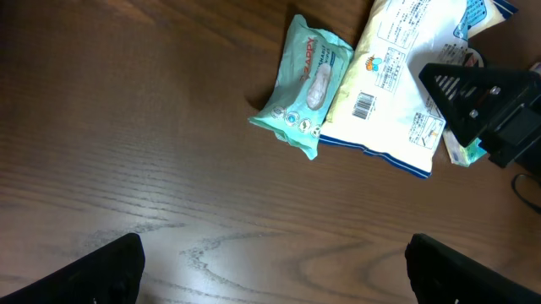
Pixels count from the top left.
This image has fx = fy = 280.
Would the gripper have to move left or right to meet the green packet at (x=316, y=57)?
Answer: With respect to the fingers, the green packet at (x=316, y=57) is located on the right.
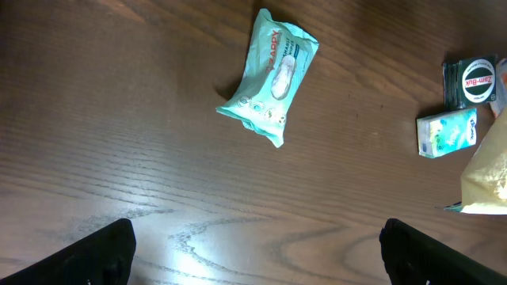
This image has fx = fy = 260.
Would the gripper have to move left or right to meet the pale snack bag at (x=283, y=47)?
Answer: With respect to the fingers, the pale snack bag at (x=283, y=47) is located on the right.
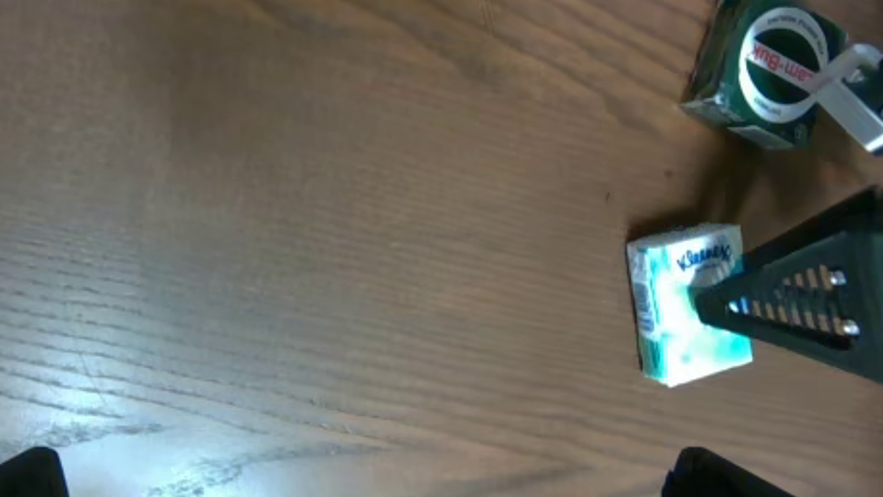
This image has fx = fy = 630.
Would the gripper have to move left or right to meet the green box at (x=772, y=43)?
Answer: With respect to the fingers, the green box at (x=772, y=43) is located on the right.
